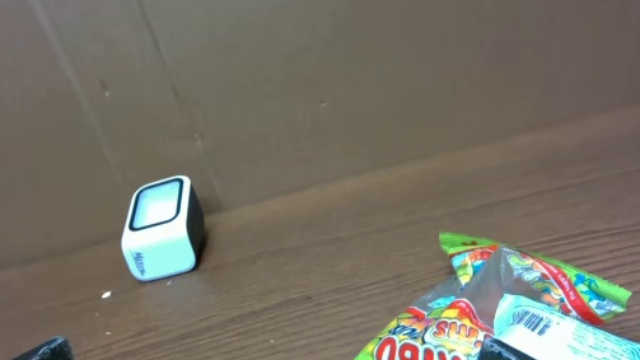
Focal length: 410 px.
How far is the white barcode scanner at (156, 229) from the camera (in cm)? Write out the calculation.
True span ≈ 10.7 cm
Endpoints: (122, 238), (202, 218)
Span in the image = √((202 − 122)² + (238 − 218)²) = 82 px
Depth = focal length × true span ÷ span in the image = 410 × 10.7 ÷ 82 = 53.5 cm
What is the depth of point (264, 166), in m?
0.632
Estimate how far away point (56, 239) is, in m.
0.712
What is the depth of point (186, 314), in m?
0.442
